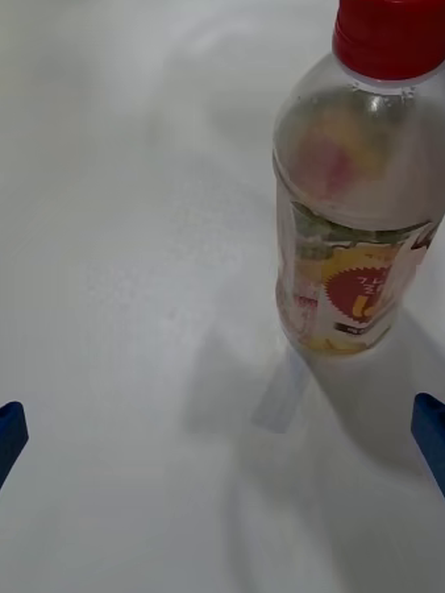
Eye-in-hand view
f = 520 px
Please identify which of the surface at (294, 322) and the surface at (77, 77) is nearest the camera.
The surface at (294, 322)
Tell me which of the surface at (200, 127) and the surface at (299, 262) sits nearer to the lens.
The surface at (299, 262)
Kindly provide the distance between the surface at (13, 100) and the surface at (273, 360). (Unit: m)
Approximately 0.298 m
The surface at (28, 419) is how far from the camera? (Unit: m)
Approximately 0.301 m
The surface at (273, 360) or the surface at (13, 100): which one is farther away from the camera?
The surface at (13, 100)
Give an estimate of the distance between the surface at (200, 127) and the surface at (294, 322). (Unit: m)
Approximately 0.182 m
